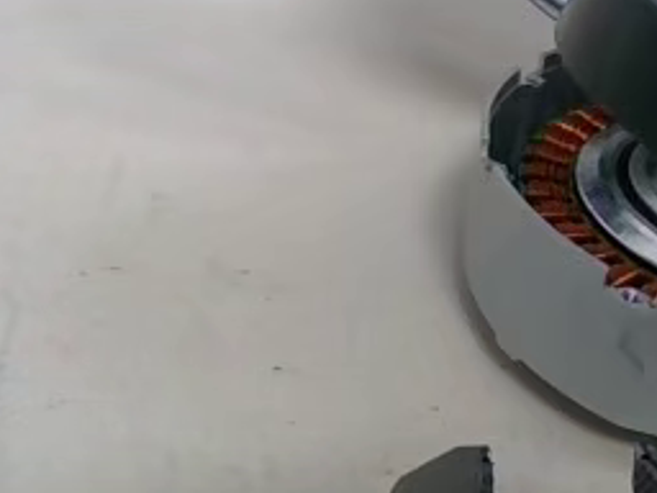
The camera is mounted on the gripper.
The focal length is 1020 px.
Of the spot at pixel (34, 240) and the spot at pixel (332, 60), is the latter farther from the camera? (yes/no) yes
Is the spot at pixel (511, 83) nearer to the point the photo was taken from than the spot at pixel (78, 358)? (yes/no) no
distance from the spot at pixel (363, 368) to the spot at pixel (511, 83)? 5.8 centimeters
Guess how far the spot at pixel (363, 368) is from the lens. 15.3 centimeters
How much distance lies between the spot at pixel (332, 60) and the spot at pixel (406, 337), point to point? 9.8 centimeters
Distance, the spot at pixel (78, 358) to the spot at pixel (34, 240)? 3.1 centimeters
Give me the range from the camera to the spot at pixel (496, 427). 14.3 centimeters
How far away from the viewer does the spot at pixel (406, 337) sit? 16.0 centimeters
